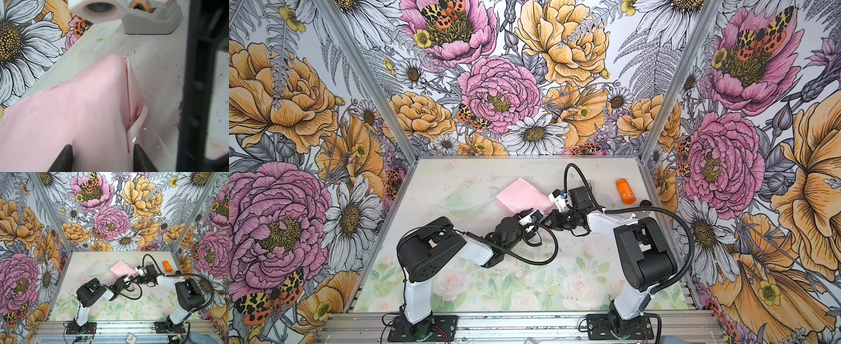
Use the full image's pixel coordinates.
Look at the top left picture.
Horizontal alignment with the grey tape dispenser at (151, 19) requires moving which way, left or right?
right
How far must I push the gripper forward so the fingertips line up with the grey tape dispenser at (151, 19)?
20.8 centimetres
